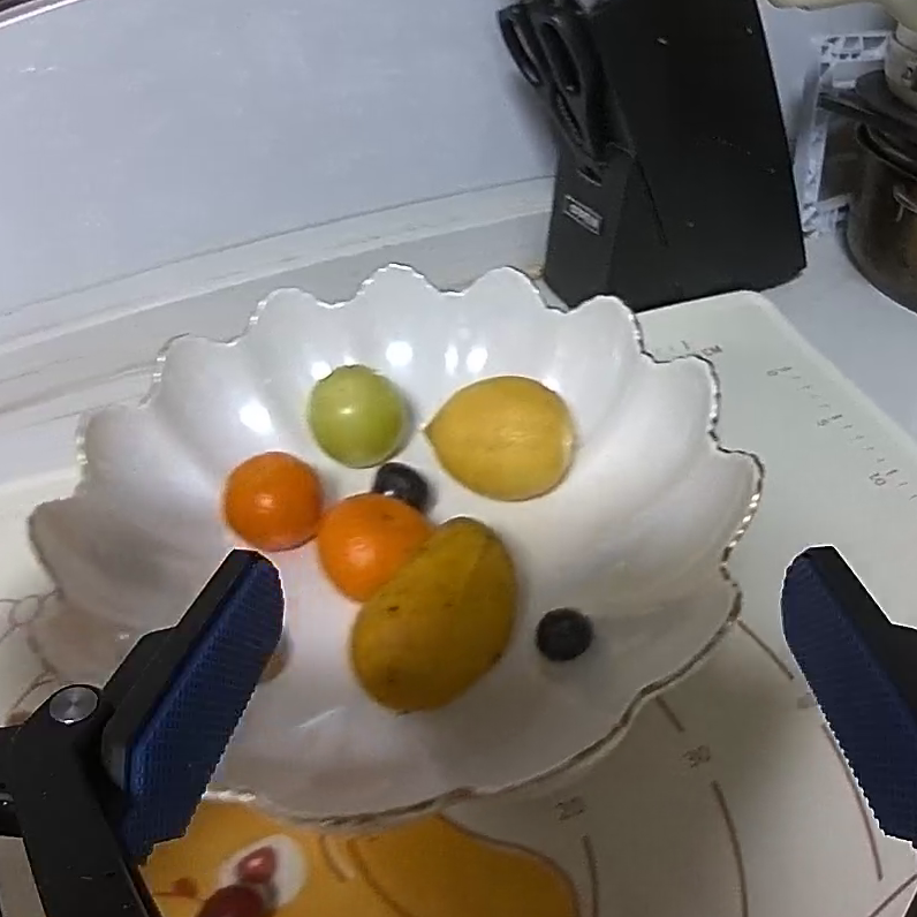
Operator: Making a two-panel strip of the lemon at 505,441 and the green fruit at 357,410 arranged as they are in the photo, which panel goes on the right, the green fruit at 357,410 or the lemon? Format: JSON
Robot: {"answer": "the lemon"}
Operator: Which direction should the lemon be nudged, left or right, to bring it sideways toward the black knife block at 683,202 in the picture? Format: JSON
Robot: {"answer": "right"}
Operator: If something is placed just right of the black knife block at 683,202 in the picture, is it on the side of the black knife block at 683,202 that faces the green fruit at 357,410? Format: JSON
Robot: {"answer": "no"}
